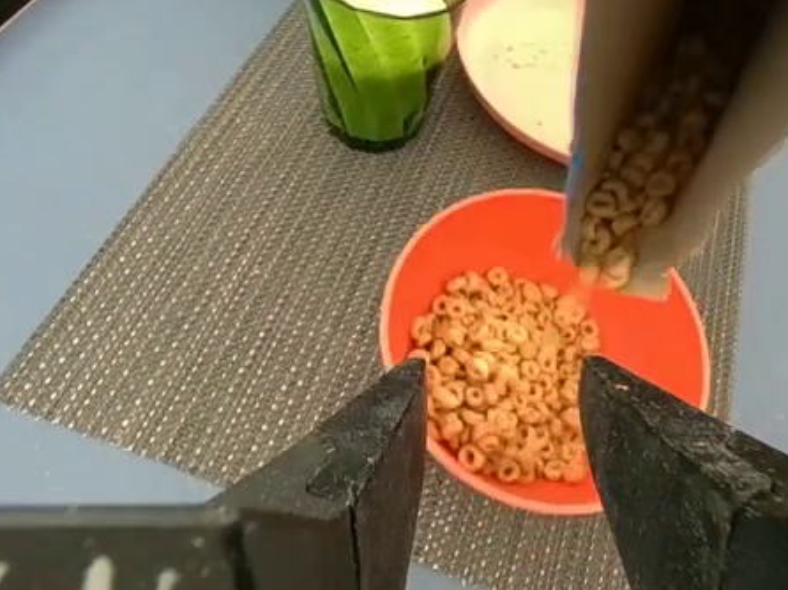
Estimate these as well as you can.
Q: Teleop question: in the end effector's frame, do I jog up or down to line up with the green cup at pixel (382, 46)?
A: up
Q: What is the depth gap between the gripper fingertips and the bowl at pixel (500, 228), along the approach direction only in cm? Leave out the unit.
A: 18.6
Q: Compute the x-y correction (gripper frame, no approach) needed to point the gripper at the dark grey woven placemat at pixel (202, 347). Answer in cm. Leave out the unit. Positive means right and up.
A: -14.2, -7.4
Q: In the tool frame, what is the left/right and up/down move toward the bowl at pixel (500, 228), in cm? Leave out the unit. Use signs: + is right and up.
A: 0.8, -2.0
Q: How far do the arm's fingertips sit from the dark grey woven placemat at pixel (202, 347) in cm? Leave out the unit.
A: 22.6
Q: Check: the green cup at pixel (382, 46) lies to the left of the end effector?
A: yep
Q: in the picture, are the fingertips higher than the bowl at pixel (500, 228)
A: nope
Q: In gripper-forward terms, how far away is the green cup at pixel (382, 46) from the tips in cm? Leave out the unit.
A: 20.2
